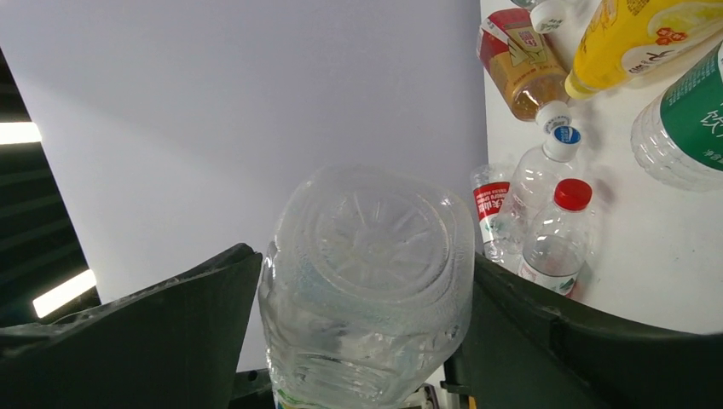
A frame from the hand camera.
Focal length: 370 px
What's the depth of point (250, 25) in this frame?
That's 69.2 cm.
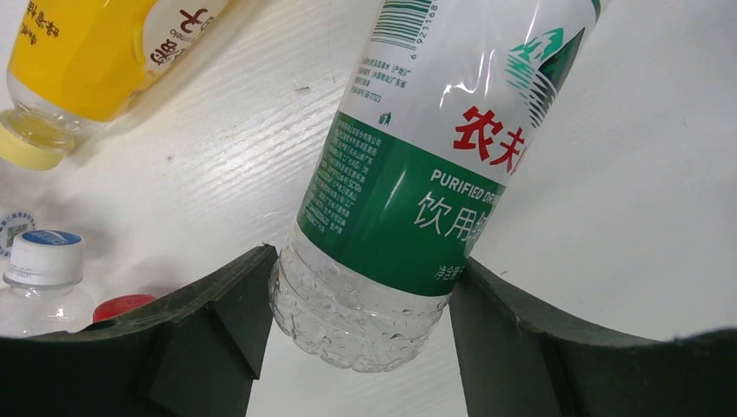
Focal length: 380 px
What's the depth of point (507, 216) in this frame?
That's 23.8 cm.
